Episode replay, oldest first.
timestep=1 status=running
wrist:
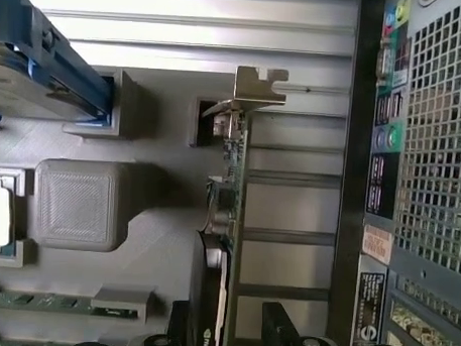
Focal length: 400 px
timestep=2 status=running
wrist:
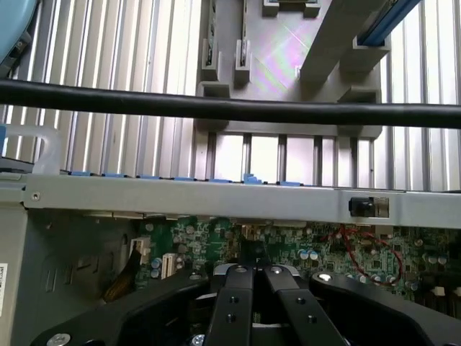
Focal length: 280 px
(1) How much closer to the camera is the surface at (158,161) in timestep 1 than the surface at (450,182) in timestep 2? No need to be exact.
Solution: 0.05 metres
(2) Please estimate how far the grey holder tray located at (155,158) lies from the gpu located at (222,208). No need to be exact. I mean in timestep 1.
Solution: 0.08 metres
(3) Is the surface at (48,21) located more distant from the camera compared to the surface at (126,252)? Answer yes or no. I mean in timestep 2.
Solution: yes
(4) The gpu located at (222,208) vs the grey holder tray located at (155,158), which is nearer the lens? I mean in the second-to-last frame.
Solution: the gpu
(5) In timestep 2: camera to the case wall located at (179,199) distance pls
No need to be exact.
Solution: 0.14 metres
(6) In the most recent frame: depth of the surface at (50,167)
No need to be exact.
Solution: 0.17 metres
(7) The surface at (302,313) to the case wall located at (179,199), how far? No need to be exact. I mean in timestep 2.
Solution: 0.08 metres
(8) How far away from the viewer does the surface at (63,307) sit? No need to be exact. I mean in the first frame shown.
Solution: 0.24 metres
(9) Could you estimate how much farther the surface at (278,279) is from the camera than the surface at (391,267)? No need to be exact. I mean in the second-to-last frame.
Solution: 0.06 metres
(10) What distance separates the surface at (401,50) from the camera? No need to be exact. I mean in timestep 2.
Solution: 0.33 metres
